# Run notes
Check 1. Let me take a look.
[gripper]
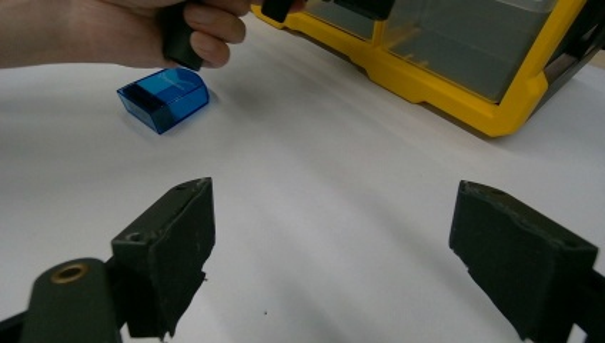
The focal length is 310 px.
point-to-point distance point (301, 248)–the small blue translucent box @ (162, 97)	169 millimetres
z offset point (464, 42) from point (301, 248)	38 millimetres
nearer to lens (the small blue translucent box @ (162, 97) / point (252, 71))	The small blue translucent box @ (162, 97)
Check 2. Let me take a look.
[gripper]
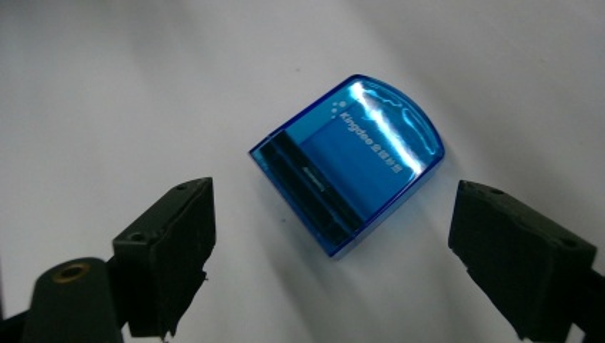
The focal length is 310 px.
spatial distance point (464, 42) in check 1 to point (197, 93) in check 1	209 millimetres
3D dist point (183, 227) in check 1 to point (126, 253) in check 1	15 millimetres
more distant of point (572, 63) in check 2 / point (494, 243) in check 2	Point (572, 63) in check 2
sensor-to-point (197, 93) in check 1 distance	259 millimetres
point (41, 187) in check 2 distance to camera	162 millimetres
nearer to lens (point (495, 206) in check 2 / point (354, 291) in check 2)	Point (495, 206) in check 2
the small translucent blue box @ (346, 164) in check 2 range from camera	112 millimetres
